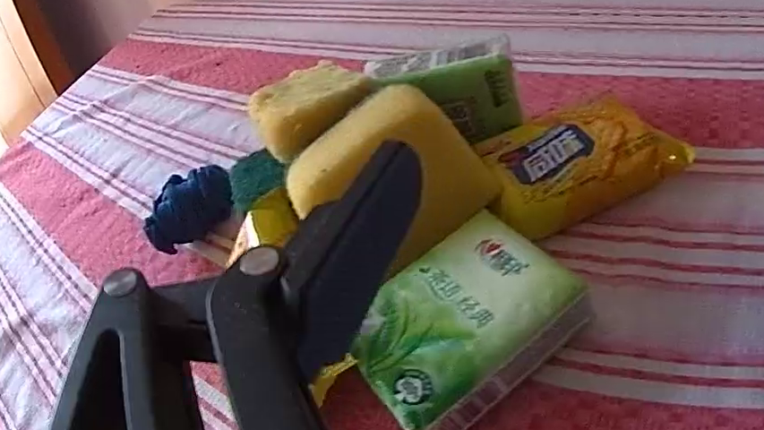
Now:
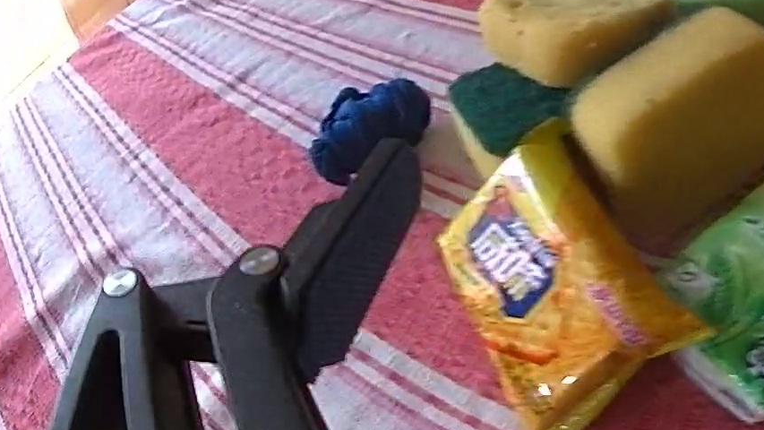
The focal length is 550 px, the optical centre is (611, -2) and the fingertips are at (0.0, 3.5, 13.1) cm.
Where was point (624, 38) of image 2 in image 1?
[324, 119]
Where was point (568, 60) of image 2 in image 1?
[282, 141]
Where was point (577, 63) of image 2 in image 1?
[289, 142]
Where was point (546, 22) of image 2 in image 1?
[271, 110]
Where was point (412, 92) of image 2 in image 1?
[216, 176]
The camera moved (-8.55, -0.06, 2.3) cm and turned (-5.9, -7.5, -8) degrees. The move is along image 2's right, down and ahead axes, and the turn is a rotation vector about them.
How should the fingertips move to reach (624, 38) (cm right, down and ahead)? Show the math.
Match in image 1: (324, 119)
Lens distortion: too large to triangulate
Estimated depth ≈ 16.4 cm
Right of the camera = (x - centre x) × depth / focal length = (624 - 611) × 16.4 / 550 = 0.4 cm
Down from the camera = (y - centre y) × depth / focal length = (38 - (-2)) × 16.4 / 550 = 1.2 cm
From the fingertips = (right, down, depth) - fingertips = (0.4, 1.2, 16.4) - (0.0, 3.5, 13.1) = (0.4, -2.3, 3.3) cm
Between the fingers? no
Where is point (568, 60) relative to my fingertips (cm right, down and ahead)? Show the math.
Match in image 1: (282, 141)
Lens distortion: too large to triangulate
Estimated depth ≈ 16.1 cm
Right of the camera = (x - centre x) × depth / focal length = (568 - 611) × 16.1 / 550 = -1.3 cm
Down from the camera = (y - centre y) × depth / focal length = (60 - (-2)) × 16.1 / 550 = 1.8 cm
From the fingertips = (right, down, depth) - fingertips = (-1.3, 1.8, 16.1) - (0.0, 3.5, 13.1) = (-1.3, -1.7, 3.0) cm
Between the fingers? no
